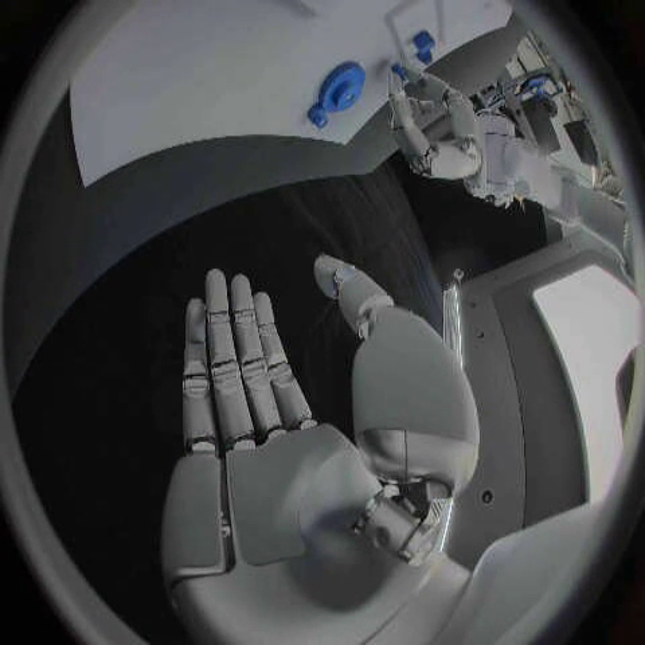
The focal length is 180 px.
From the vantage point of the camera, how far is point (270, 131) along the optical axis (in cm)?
15.8

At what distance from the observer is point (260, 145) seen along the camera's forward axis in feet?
0.57

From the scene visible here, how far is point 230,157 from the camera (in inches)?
6.15

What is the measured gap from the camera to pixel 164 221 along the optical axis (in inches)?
5.97

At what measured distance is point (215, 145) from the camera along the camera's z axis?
0.416 ft

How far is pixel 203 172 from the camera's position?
14.5 cm

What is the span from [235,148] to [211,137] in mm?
40

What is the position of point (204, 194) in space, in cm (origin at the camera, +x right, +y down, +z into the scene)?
(-13.8, -12.6, 17.6)

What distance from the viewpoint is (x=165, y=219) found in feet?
0.50

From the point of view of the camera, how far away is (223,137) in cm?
12.5

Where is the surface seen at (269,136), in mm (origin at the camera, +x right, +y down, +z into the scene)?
(-57, -175, 166)

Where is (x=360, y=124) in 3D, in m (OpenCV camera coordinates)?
(0.081, -0.295, 0.255)

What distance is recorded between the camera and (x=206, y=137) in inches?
4.33
